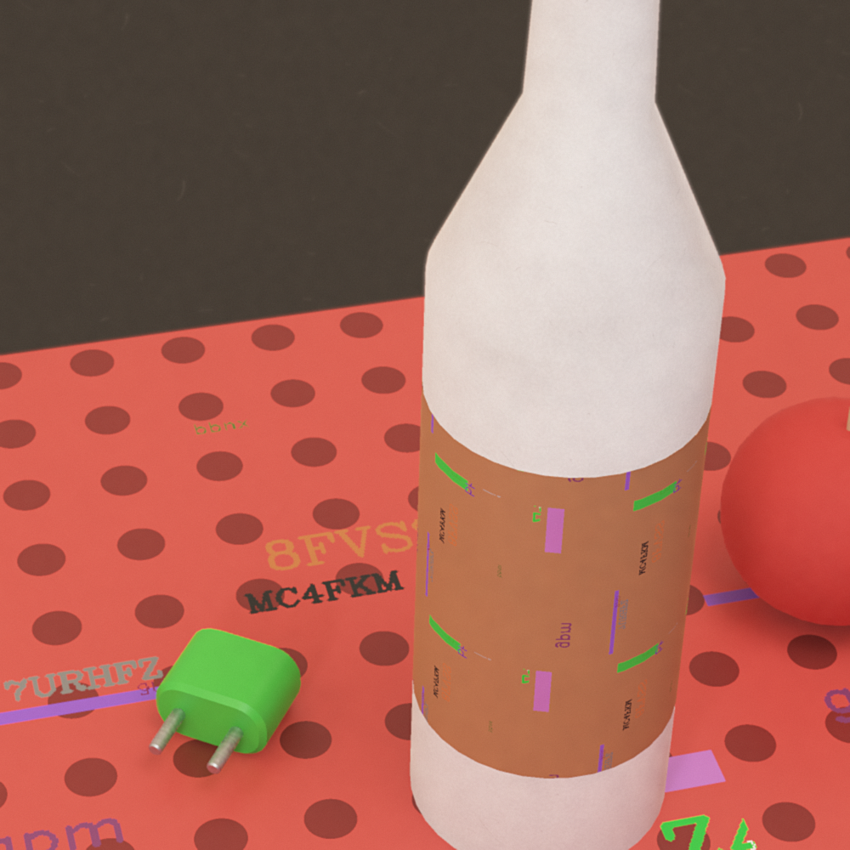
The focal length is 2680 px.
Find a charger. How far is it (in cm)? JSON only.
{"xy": [226, 694], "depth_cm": 79.0}
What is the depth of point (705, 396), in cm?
68.4
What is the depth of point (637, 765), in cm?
75.4
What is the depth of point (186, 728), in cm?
80.3
